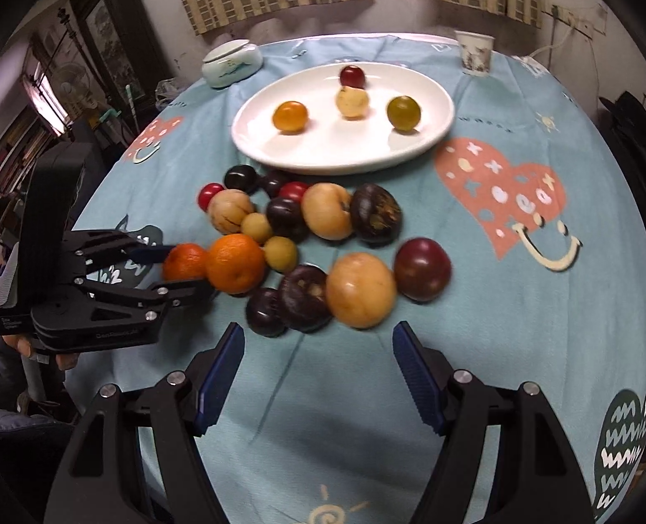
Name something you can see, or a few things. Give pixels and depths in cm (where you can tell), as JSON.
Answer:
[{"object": "small patterned cup", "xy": [473, 52]}, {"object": "counter", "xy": [532, 304], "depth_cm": 14.2}, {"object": "pale lidded ceramic jar", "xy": [232, 65], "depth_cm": 37.8}, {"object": "white oval plate", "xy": [407, 155], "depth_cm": 18.9}]

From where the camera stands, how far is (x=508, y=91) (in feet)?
0.857

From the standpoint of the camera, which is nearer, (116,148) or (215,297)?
(215,297)

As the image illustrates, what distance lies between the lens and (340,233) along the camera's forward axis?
180mm

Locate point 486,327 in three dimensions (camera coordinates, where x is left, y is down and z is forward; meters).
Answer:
(-0.112, 0.045, 0.145)

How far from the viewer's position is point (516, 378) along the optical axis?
123 mm

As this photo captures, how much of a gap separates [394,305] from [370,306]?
35mm

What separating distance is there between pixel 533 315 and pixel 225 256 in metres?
0.228

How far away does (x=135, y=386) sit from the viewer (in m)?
0.165

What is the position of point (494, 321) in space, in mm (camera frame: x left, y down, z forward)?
(-119, 41, 146)

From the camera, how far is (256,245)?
182 mm

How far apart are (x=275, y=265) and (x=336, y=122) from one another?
188 millimetres

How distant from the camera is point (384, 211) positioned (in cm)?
17.3

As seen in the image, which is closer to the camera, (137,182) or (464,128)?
(464,128)

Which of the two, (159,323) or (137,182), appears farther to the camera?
(137,182)

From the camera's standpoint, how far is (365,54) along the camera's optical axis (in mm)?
381

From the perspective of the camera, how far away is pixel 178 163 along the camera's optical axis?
0.999 feet

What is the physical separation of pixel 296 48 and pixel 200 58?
105.9 centimetres
